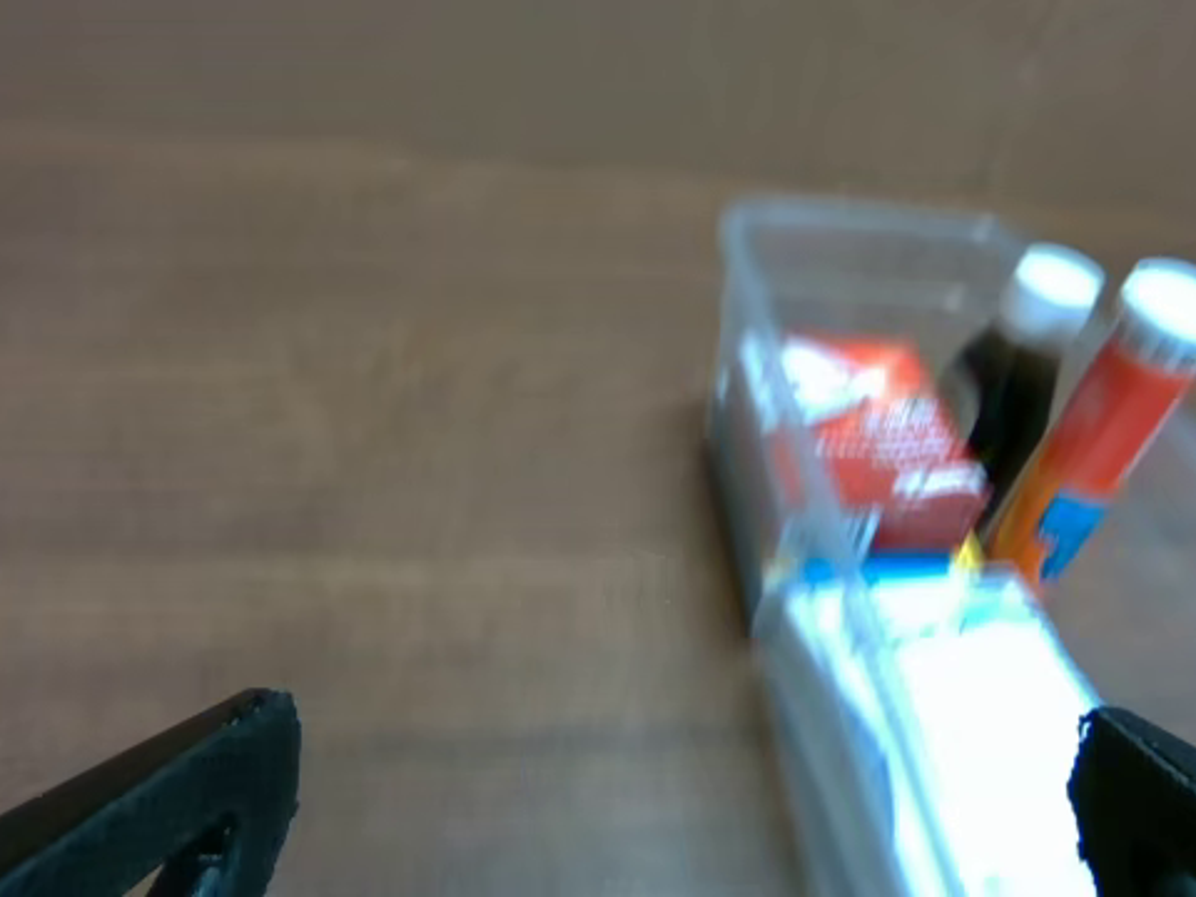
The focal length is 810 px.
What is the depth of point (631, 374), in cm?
39.9
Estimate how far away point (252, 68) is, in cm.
52.2
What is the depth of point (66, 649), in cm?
25.0
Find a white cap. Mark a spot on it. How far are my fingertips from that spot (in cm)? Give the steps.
Where the fingertips would meet: pixel (673, 738), depth: about 9.5 cm
White cap: pixel (1060, 277), depth: about 28.3 cm
Forward = object depth - fingertip depth = 28.3 - 9.5 = 18.8 cm
Right of the fingertips: about 13.4 cm
Down from the fingertips: about -9.5 cm
Straight-line distance = sqrt(forward^2 + right^2 + down^2) = sqrt(18.8^2 + 13.4^2 + (-9.5)^2) = 25.0 cm
